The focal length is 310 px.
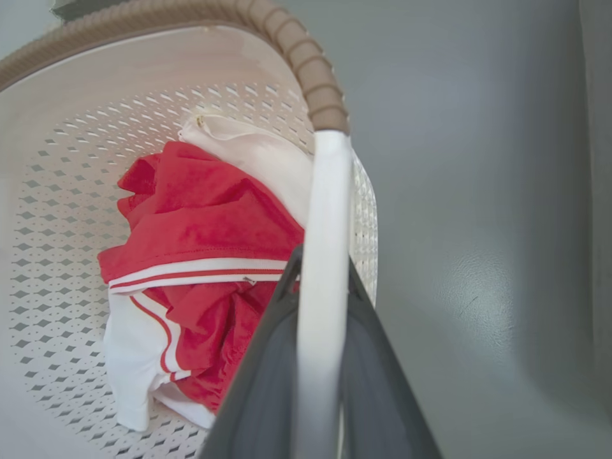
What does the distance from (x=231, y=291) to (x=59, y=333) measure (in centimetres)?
16.4

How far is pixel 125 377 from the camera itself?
18.3 cm

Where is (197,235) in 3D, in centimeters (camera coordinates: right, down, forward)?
(-5.4, 0.3, 15.7)

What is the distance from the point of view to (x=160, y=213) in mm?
173

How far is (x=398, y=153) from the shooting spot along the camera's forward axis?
277 mm

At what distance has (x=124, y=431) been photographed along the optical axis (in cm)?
18.3

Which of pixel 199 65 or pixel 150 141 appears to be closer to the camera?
pixel 199 65

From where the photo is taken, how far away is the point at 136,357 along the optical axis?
182mm

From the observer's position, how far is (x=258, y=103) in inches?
6.39

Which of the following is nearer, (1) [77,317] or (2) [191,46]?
(2) [191,46]

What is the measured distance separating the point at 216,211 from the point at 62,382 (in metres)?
0.174

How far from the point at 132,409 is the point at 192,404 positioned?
1.41 inches

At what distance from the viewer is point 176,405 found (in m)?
0.181

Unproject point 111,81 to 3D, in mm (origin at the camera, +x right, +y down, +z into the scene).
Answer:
(-106, -80, 166)

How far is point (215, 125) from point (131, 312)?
124mm

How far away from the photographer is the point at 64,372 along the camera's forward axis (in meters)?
0.214

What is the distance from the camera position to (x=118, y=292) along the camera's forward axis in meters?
0.189

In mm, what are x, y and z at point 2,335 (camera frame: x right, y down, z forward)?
(-205, 72, 202)

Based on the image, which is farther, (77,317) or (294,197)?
(77,317)

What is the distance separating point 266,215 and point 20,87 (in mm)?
154

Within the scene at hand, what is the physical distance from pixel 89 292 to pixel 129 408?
0.107 meters
